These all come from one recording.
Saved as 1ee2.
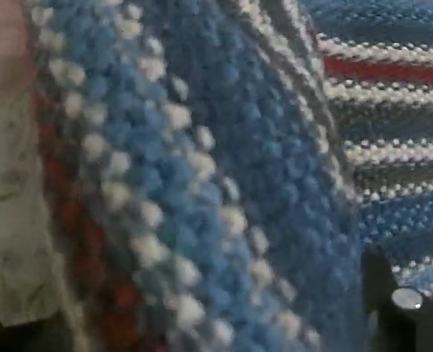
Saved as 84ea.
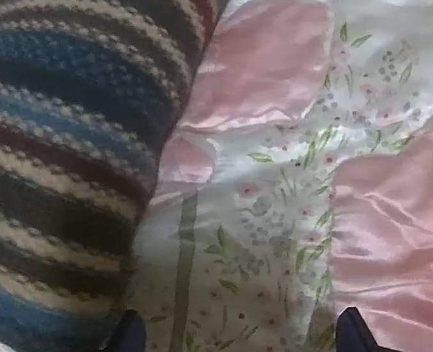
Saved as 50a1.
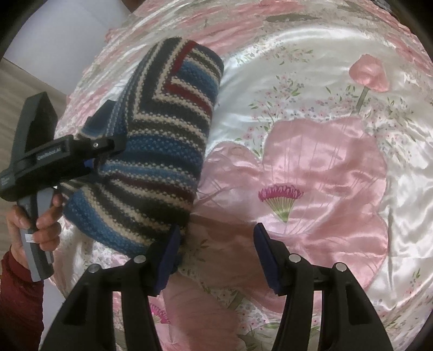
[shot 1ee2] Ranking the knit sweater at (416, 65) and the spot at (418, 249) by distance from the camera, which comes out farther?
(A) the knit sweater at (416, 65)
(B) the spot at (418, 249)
A
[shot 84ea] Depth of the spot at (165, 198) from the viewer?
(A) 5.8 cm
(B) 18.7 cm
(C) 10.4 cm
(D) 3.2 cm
B
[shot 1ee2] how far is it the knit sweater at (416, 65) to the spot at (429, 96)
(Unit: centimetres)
1.5 cm
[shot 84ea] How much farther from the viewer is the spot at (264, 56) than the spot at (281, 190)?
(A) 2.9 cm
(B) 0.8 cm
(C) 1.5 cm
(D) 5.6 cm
A
